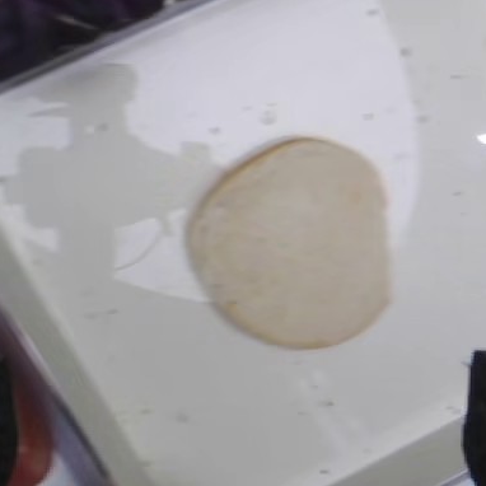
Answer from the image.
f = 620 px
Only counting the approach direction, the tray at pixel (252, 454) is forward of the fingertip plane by 13.2cm.
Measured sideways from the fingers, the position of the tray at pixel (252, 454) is 0.7cm to the right.
